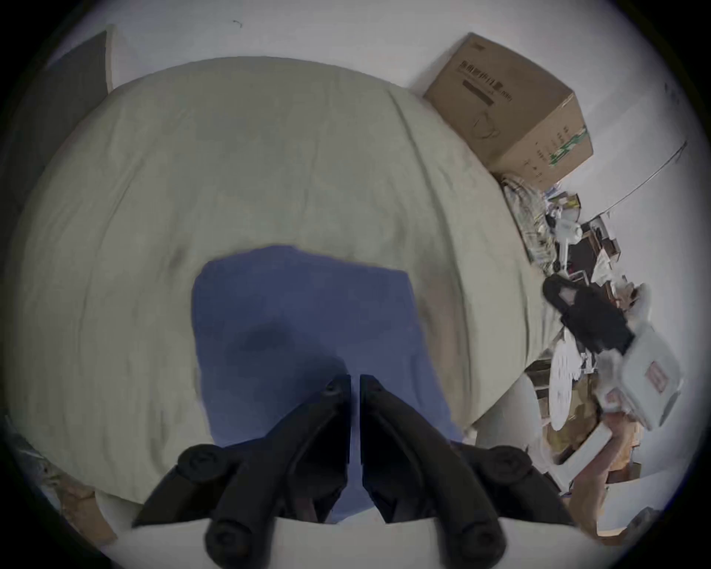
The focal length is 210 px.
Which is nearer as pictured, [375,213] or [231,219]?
[231,219]

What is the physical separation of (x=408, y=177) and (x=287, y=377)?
35.2cm

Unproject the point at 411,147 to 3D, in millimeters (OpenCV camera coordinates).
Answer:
(124, -307, 393)

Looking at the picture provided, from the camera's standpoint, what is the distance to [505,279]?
0.349m

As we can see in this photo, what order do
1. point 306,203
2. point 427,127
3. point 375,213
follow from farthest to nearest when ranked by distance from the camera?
1. point 427,127
2. point 375,213
3. point 306,203

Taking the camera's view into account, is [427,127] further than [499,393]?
Yes

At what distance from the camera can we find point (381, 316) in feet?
0.665

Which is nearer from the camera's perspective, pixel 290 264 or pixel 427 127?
pixel 290 264

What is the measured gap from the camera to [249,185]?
211mm

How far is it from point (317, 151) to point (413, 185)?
0.551 feet

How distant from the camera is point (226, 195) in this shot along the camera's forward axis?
7.72 inches

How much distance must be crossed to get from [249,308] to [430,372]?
0.188m

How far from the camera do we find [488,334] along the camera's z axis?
0.273 meters

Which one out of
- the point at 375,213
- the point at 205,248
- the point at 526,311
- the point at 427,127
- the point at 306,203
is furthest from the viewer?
the point at 427,127

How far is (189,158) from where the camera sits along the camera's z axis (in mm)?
191

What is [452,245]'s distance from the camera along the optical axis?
30.7cm

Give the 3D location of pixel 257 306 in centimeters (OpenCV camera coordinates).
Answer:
(-8.1, 1.7, 16.2)

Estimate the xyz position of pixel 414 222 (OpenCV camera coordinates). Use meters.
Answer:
(0.084, -0.091, 0.289)

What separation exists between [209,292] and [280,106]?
1.259ft

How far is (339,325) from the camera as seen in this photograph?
18.3 cm

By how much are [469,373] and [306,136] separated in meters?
0.426

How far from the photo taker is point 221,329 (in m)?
0.145

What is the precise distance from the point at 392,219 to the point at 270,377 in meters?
0.236
